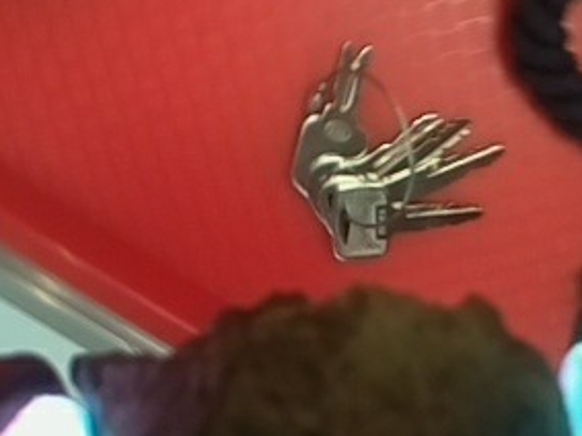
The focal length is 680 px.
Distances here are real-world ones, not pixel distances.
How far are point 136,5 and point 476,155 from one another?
122mm

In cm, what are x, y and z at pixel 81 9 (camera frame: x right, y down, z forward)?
(-7.0, -6.9, 22.2)

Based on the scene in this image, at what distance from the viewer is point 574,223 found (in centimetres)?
22.0

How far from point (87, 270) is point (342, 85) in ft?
0.34

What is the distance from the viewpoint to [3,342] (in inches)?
10.14

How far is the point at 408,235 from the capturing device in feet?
0.74

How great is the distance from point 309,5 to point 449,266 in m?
0.10

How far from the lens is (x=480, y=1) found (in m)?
0.21

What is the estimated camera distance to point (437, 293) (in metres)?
0.23

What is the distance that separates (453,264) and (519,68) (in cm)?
6.8

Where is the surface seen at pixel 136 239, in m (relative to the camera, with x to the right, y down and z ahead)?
(-0.053, 0.008, 0.238)

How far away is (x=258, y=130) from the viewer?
22.5 cm

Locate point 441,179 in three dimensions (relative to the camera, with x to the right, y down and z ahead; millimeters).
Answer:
(49, -12, 222)

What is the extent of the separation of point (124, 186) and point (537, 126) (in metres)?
0.14

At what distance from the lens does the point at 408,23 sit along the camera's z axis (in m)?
0.21

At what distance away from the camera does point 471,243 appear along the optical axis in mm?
226

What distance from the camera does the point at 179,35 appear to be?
0.723 feet

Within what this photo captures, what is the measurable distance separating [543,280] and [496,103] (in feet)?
0.20
